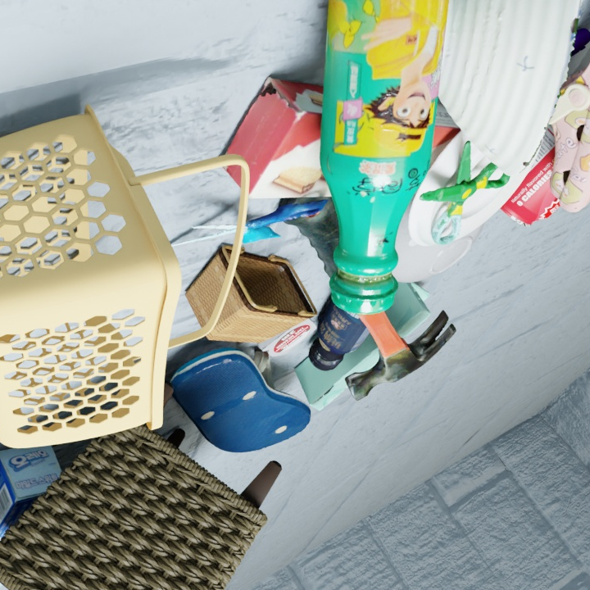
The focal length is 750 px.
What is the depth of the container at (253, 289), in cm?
65.5
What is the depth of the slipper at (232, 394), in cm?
84.0
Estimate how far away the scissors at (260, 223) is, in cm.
56.2
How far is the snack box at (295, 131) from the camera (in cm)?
58.1
